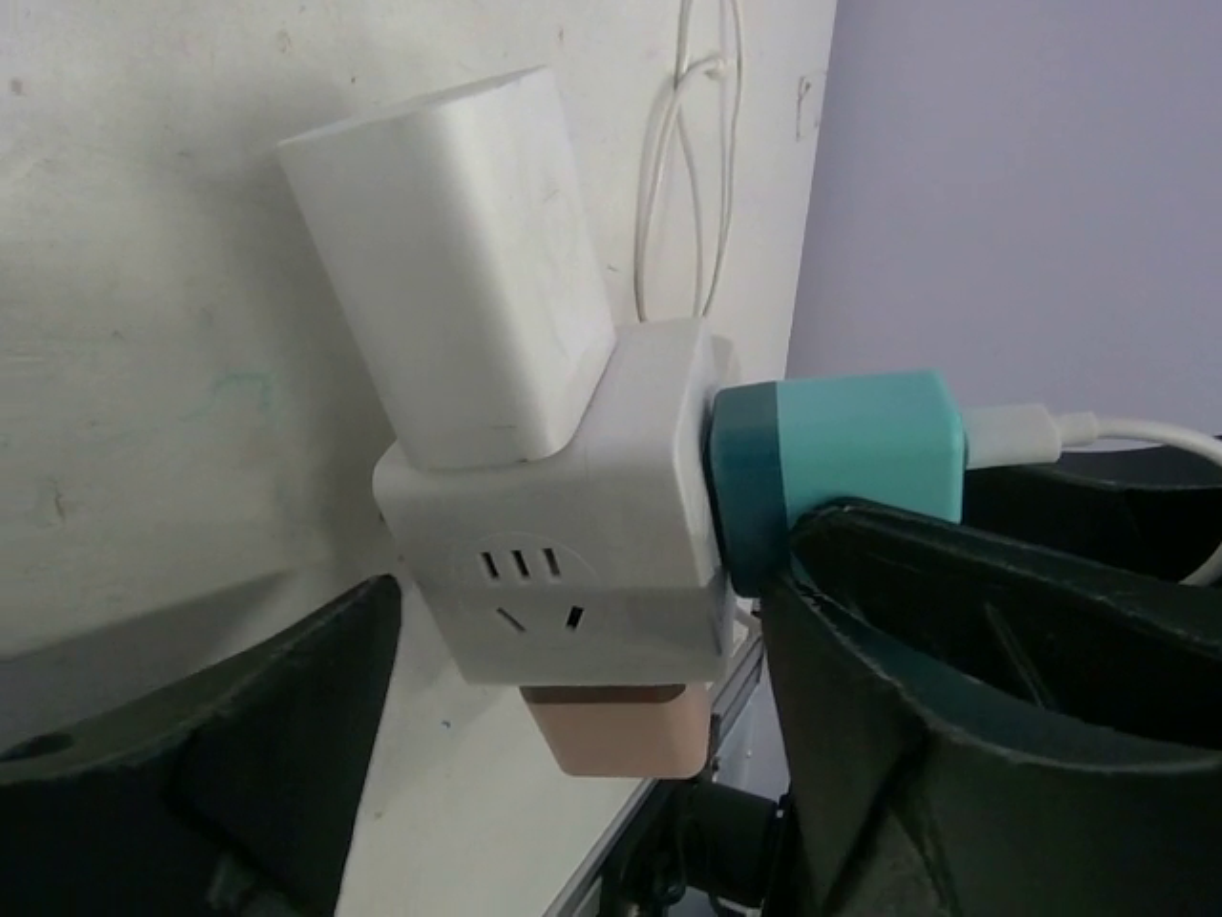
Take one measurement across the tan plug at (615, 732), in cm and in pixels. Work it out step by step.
True size ≈ 4.1 cm
Edges: (544, 734), (710, 731)
Size in the image = √((710 − 544)² + (734 − 731)²) = 166 px
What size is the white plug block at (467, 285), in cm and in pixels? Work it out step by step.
True size ≈ 5.5 cm
Edges: (413, 104), (520, 461)
Size in the image = √((520 − 413)² + (461 − 104)²) = 373 px
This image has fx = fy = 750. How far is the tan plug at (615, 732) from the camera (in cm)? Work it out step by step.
Distance from the camera = focal length × true size ÷ size in the image = 750 × 4.1 ÷ 166 = 18.5 cm
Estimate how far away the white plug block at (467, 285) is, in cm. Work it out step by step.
Distance from the camera = focal length × true size ÷ size in the image = 750 × 5.5 ÷ 373 = 11.1 cm
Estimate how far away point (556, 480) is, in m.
0.12
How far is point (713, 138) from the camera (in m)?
0.36
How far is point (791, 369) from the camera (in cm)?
70.3
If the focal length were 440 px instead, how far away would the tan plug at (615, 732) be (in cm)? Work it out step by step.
Distance from the camera = focal length × true size ÷ size in the image = 440 × 4.1 ÷ 166 = 10.9 cm
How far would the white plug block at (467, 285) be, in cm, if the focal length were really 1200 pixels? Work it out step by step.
Distance from the camera = focal length × true size ÷ size in the image = 1200 × 5.5 ÷ 373 = 17.7 cm
